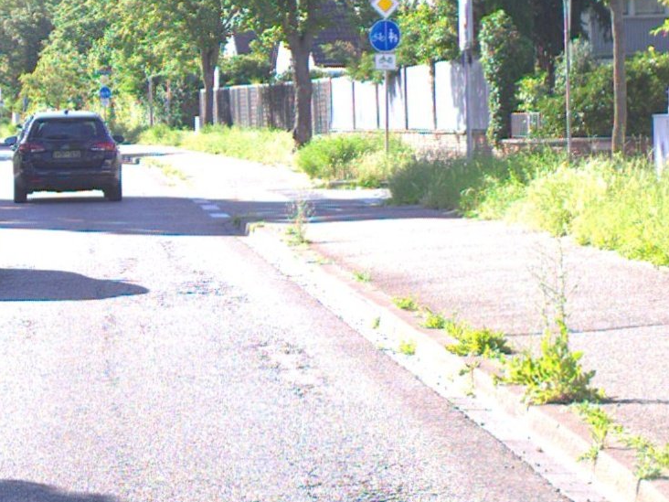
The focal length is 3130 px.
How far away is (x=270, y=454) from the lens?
45.7 ft

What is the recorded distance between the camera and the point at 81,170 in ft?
163

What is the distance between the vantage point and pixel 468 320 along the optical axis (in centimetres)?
1975

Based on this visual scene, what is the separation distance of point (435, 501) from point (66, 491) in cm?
147

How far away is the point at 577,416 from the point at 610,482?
1.39m

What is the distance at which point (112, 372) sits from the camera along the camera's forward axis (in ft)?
59.2

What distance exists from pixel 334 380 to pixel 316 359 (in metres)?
1.60

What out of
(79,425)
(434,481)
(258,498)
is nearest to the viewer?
(258,498)

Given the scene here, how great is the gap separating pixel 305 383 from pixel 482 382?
3.26 ft

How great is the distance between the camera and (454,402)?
16.3 metres

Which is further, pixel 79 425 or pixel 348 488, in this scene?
pixel 79 425

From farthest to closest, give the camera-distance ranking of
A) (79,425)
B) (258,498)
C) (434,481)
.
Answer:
(79,425) > (434,481) > (258,498)

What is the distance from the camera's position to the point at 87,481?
42.2ft

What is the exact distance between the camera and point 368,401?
1633 cm

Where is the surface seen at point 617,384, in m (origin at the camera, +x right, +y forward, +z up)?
(1.34, 15.02, -0.63)

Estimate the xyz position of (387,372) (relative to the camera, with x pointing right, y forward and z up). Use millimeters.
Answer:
(302, 18206, -700)

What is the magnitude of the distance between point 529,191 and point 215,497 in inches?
888

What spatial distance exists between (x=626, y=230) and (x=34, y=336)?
8180 millimetres

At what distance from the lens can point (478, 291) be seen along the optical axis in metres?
22.8

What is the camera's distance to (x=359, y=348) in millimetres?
19912

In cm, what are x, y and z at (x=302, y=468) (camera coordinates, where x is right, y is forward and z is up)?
(-14, 1337, -92)

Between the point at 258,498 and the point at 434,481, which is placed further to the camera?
the point at 434,481
